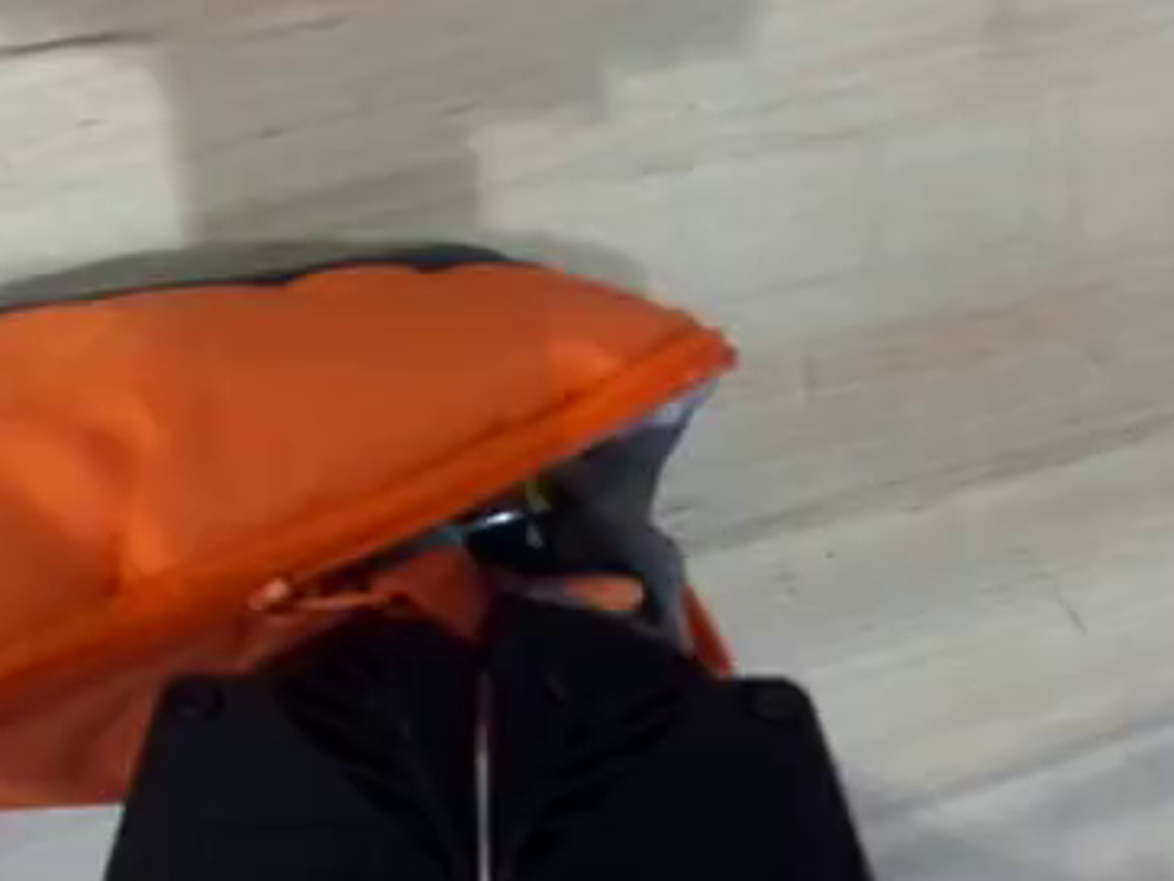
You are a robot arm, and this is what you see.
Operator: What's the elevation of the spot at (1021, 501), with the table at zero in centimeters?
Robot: roughly 0.0 cm
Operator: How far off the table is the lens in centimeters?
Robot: roughly 25.2 cm
